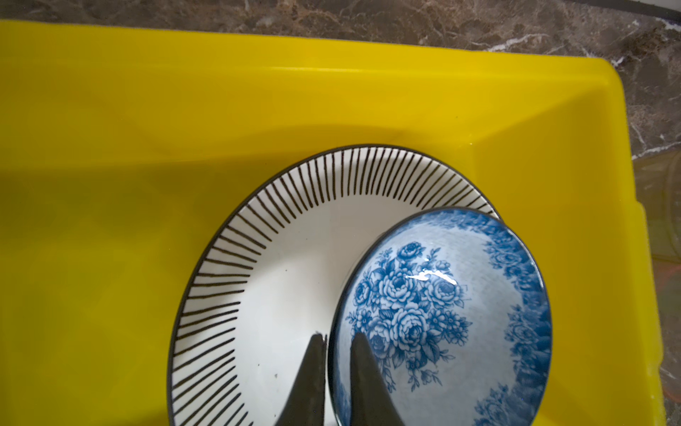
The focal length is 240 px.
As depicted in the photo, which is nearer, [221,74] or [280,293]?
[221,74]

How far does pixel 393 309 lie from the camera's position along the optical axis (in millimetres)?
148

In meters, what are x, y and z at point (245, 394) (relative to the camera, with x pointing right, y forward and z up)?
(-0.049, 0.128, -0.091)

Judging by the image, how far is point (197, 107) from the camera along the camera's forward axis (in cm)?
9.7

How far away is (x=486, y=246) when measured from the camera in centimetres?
12.8

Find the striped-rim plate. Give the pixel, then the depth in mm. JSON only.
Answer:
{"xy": [287, 258], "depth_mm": 142}

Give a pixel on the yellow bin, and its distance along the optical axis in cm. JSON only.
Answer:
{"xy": [110, 110], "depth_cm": 9.1}

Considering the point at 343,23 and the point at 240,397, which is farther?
the point at 343,23

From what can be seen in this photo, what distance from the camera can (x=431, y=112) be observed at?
137mm

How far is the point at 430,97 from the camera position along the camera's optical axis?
0.392ft

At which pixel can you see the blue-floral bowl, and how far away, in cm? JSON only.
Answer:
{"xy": [442, 306], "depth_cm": 14.7}

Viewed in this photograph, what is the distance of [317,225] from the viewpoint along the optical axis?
14.4 centimetres

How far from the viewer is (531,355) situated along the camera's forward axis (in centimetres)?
12.5

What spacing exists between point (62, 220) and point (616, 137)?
0.320m

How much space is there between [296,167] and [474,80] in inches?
3.64

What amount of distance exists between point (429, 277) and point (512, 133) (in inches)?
5.00

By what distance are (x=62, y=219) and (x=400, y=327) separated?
0.207m

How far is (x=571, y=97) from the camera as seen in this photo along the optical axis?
0.473ft

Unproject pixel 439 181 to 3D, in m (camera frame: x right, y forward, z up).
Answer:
(0.061, 0.144, 0.018)

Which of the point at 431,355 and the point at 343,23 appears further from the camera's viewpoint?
the point at 343,23
